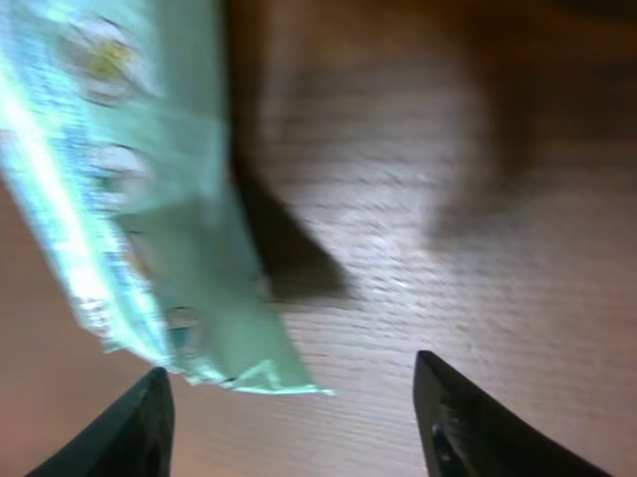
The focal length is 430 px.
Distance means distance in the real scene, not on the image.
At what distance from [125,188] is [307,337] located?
3.28 inches

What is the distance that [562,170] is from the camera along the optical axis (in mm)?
94

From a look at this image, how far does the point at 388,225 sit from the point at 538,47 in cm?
4.8

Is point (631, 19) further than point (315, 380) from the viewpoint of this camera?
No

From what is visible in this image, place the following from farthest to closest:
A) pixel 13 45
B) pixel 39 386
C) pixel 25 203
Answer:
1. pixel 39 386
2. pixel 25 203
3. pixel 13 45

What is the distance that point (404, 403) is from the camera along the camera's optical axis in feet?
0.476

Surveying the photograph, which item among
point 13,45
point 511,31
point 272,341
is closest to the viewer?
point 13,45

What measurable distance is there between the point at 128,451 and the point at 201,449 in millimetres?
145

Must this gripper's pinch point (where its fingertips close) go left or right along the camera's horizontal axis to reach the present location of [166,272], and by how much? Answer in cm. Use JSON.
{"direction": "left", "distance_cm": 2.1}

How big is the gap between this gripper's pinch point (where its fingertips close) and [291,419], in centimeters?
7.9

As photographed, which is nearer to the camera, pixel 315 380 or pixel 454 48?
pixel 454 48

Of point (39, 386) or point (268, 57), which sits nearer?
point (268, 57)

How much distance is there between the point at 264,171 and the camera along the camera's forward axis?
108mm

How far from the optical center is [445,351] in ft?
0.423

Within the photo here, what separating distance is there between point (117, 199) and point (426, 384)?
6.8 cm

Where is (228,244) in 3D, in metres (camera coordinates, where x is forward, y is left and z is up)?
(0.097, 0.021, -0.001)

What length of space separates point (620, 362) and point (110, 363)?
0.175 meters

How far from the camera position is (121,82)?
62 millimetres

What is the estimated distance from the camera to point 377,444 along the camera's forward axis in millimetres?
161

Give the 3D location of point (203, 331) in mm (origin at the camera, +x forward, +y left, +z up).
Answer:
(90, 25, -20)

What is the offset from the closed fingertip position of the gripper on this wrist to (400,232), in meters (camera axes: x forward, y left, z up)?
(0.016, -0.029, 0.036)

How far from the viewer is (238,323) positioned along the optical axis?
99 millimetres

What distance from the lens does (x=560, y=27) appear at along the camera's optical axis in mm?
81

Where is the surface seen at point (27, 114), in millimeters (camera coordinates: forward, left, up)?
(65, 47, 20)

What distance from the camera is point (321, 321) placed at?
0.133 meters

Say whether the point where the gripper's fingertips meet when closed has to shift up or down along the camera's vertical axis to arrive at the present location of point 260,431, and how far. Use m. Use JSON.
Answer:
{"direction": "down", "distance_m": 0.045}

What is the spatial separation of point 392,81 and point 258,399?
0.409 feet
